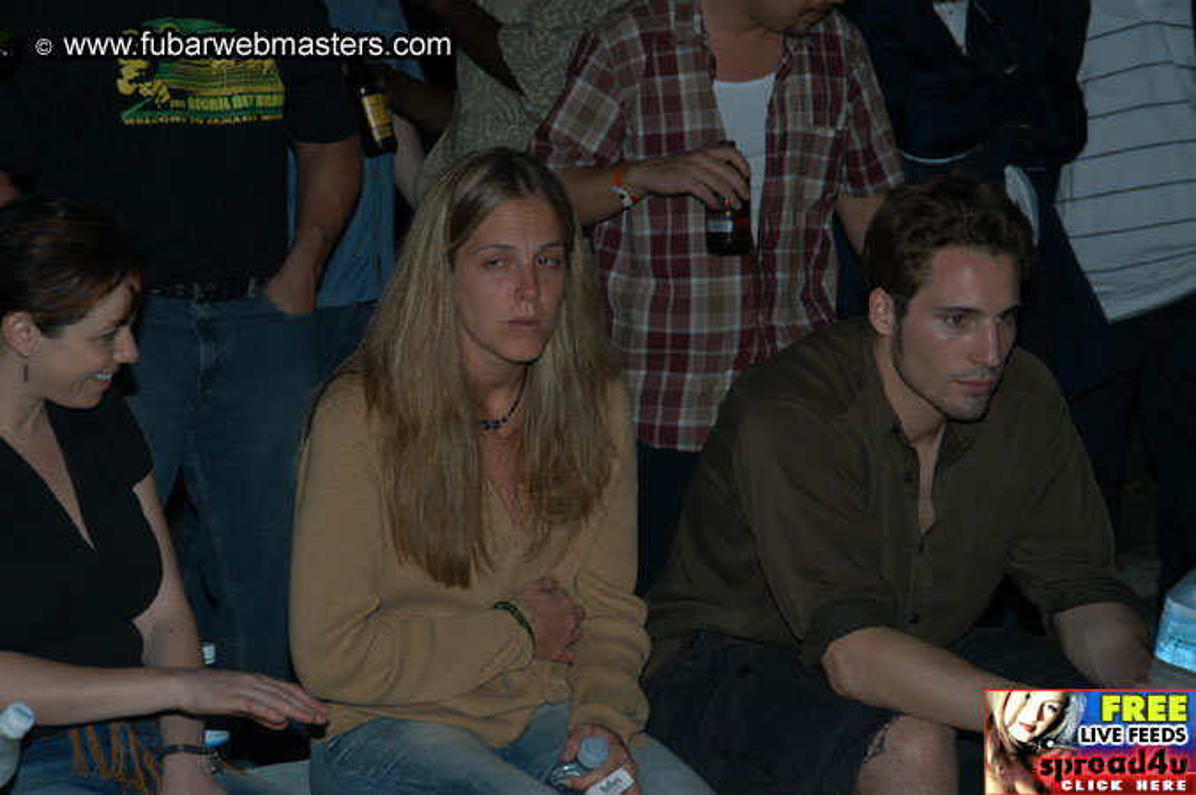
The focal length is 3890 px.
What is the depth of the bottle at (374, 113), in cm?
725.0
